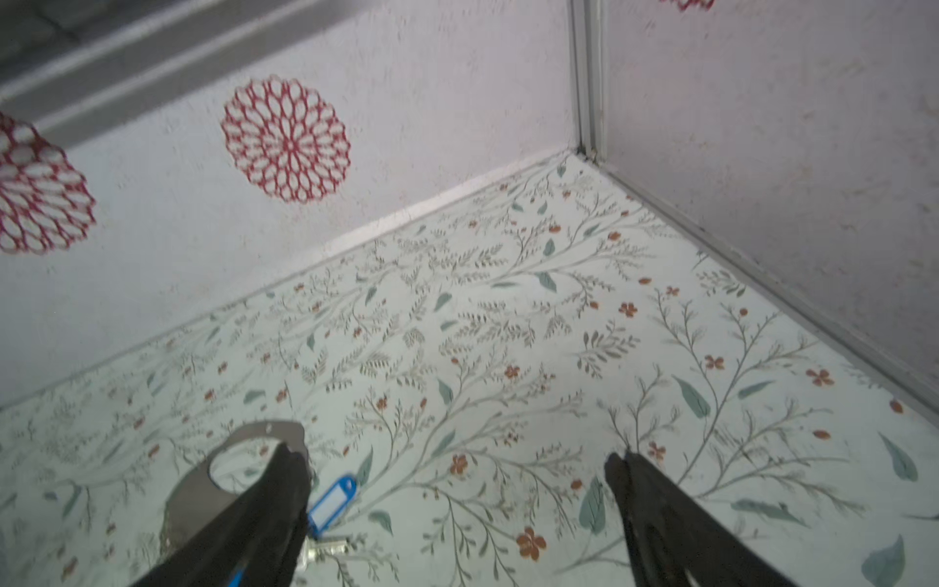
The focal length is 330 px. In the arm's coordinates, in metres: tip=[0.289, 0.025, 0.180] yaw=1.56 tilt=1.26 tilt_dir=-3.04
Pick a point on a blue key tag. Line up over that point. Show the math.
Blue key tag: pixel (324, 512)
Where the gripper would land: (551, 560)
Error right in the picture ≈ -0.188 m
Error up in the picture ≈ 0.038 m
Picture right, in the arm's axes = (cos(yaw), sin(yaw)) = (cos(1.56), sin(1.56)) = (0.011, 1.000)
Picture up, in the arm's axes = (-sin(yaw), cos(yaw)) = (-1.000, 0.011)
Move = error right × picture right + error up × picture up = -0.188 × (0.011, 1.000) + 0.038 × (-1.000, 0.011) = (-0.040, -0.188) m
New position = tip + move = (0.289, 0.025) + (-0.040, -0.188) = (0.249, -0.163) m
Length of the move = √((-0.040)² + (-0.188)²) = 0.192 m
Already lined up (within 0.02 m)? 0.192 ≥ 0.02, so no
